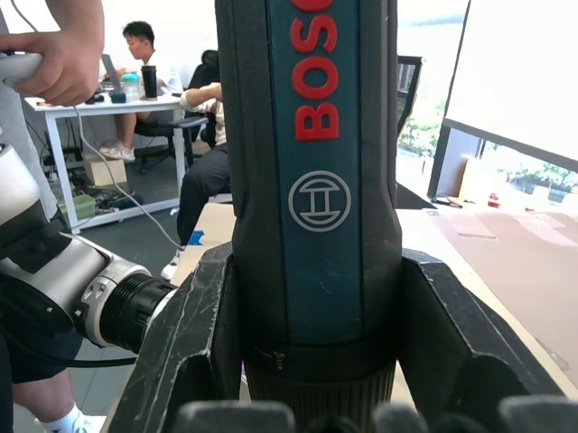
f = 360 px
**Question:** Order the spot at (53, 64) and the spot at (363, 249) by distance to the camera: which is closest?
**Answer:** the spot at (363, 249)

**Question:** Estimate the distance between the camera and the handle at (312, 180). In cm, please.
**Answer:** roughly 6.7 centimeters

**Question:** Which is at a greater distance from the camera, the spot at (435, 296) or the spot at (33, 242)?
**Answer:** the spot at (33, 242)

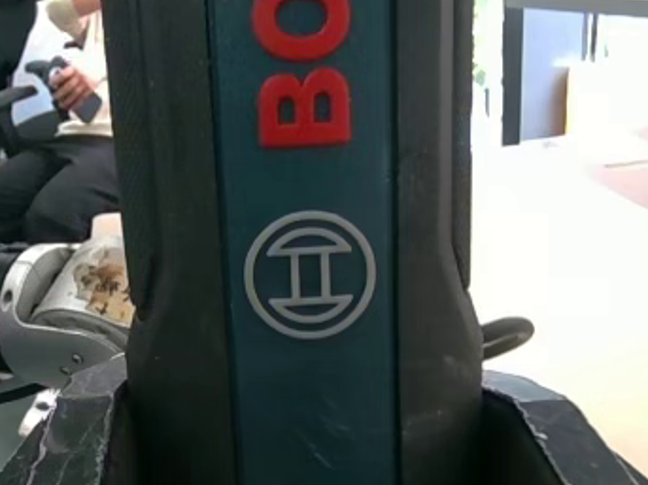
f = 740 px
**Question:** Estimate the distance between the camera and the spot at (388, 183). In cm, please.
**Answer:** roughly 6.8 centimeters

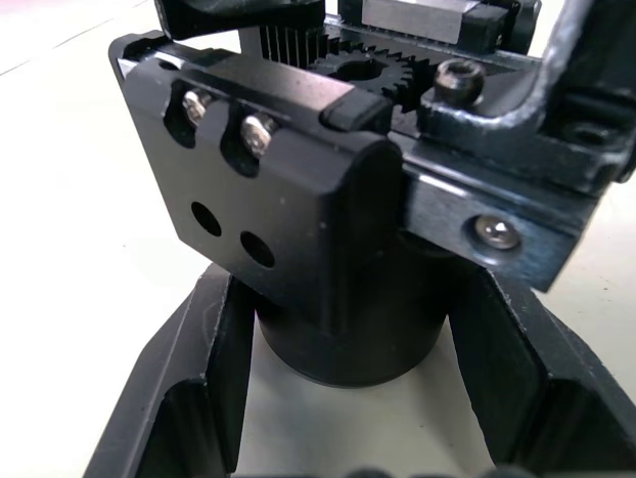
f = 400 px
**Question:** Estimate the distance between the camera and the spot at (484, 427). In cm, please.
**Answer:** roughly 7.1 centimeters

